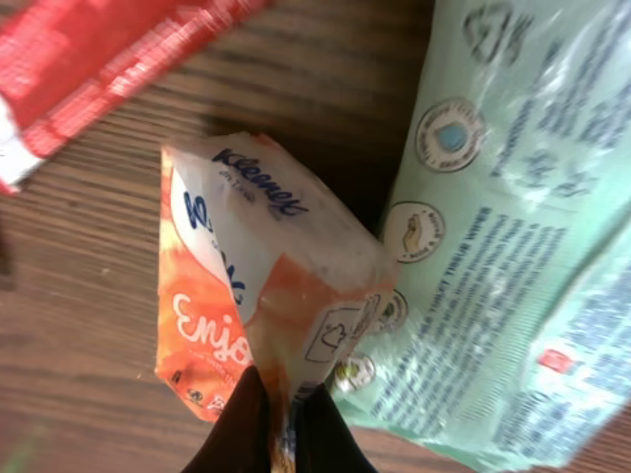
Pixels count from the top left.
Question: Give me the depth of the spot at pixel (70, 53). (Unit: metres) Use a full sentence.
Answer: Measured from the camera, the spot at pixel (70, 53) is 0.093 m away.

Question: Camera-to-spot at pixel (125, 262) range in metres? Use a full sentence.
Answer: The distance from the camera to the spot at pixel (125, 262) comes out to 0.134 m.

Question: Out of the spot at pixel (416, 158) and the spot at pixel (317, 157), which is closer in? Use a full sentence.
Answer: Comparing the spot at pixel (416, 158) with the spot at pixel (317, 157), the nearer to the camera is the spot at pixel (416, 158).

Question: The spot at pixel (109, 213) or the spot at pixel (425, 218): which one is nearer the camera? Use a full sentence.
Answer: Comparing the spot at pixel (109, 213) and the spot at pixel (425, 218), the smaller distance from the camera belongs to the spot at pixel (425, 218).

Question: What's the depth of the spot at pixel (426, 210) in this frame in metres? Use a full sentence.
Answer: The spot at pixel (426, 210) sits 0.080 m from the camera.

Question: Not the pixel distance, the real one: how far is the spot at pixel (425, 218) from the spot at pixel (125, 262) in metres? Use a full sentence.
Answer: The spot at pixel (425, 218) and the spot at pixel (125, 262) are 0.098 m apart.

